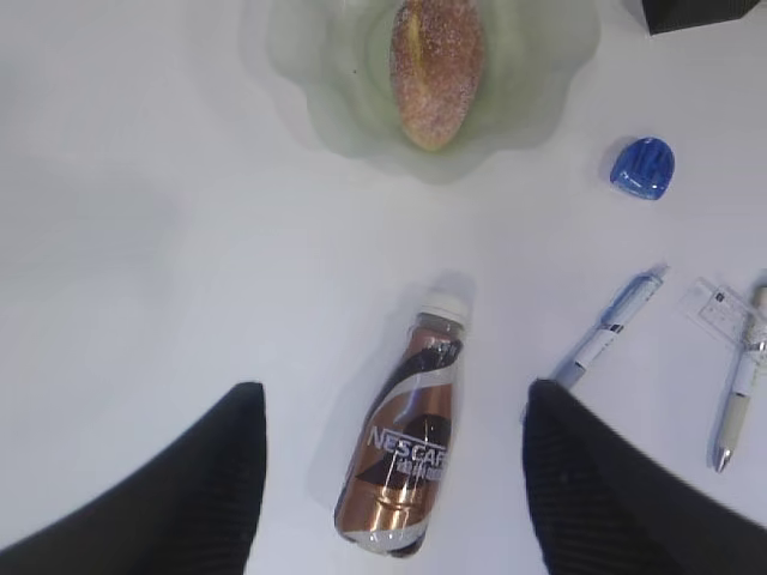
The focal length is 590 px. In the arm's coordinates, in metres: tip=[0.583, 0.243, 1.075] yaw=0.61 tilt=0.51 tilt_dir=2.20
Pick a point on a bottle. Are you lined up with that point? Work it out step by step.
Bottle: at (387, 497)
Spot straight below the gripper: (393, 374)
Gap right in the image ≈ -0.003 m
Gap up in the image ≈ -0.070 m
Image right, in the arm's axes = (cos(yaw), sin(yaw)) = (cos(0.61), sin(0.61)) = (0.820, 0.573)
Image up, in the arm's axes = (-sin(yaw), cos(yaw)) = (-0.573, 0.820)
Move = gap right · image right + gap up · image up = -0.003 · (0.820, 0.573) + (-0.070) · (-0.573, 0.820) = (0.038, -0.059) m
Target = tip + move = (0.583, 0.243) + (0.038, -0.059) = (0.621, 0.184) m
Distance to move = √(0.038² + (-0.059)²) = 0.070 m
Lined up (within 0.02 m)? 0.070 ≥ 0.02, so no
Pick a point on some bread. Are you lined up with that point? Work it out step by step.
Bread: at (438, 36)
Spot straight below the gripper: (393, 374)
Gap right in the image ≈ 0.027 m
Gap up in the image ≈ 0.214 m
Image right, in the arm's axes = (cos(yaw), sin(yaw)) = (cos(0.61), sin(0.61)) = (0.820, 0.573)
Image up, in the arm's axes = (-sin(yaw), cos(yaw)) = (-0.573, 0.820)
Move = gap right · image right + gap up · image up = 0.027 · (0.820, 0.573) + 0.214 · (-0.573, 0.820) = (-0.100, 0.191) m
Target = tip + move = (0.583, 0.243) + (-0.100, 0.191) = (0.483, 0.434) m
Distance to move = √((-0.100)² + 0.191²) = 0.216 m
Lined up (within 0.02 m)? 0.216 ≥ 0.02, so no
